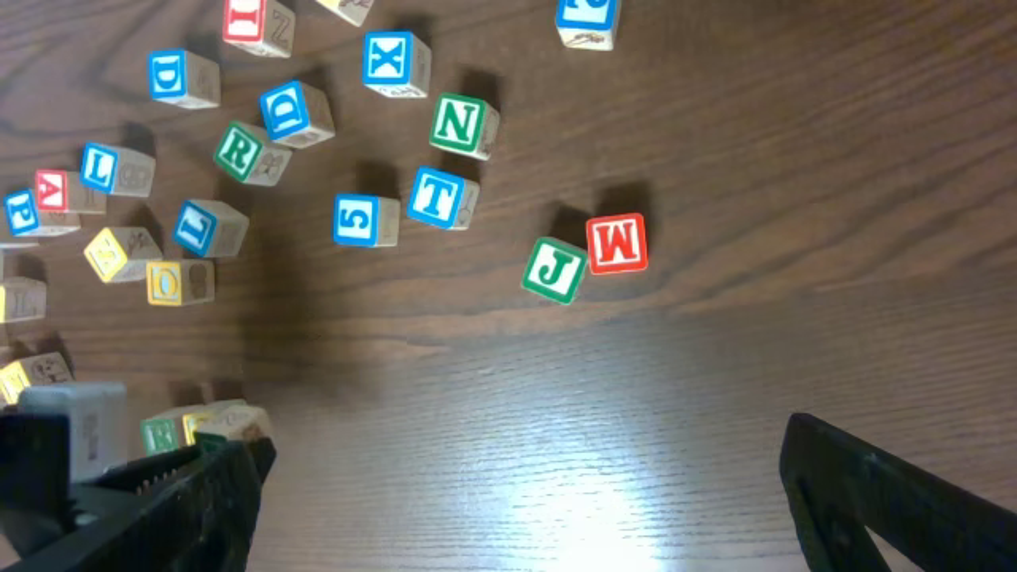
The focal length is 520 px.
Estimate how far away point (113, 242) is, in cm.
36.3
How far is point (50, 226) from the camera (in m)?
0.39
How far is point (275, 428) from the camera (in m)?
0.38
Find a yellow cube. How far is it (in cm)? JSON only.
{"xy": [121, 248], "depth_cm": 36.2}
